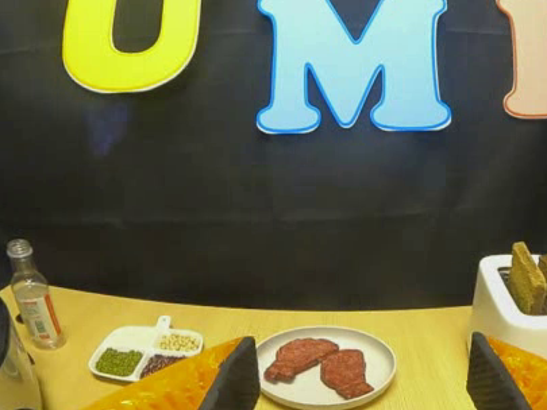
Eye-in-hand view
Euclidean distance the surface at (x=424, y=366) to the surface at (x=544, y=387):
51.5 cm
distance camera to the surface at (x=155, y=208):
83.0 cm
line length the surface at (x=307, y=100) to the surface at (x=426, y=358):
54.1 cm
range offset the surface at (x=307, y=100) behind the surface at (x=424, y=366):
22.6 cm
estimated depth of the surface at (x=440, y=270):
84.1 cm
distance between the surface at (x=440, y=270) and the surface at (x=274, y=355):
42.9 cm
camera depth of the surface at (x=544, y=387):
9.4 cm
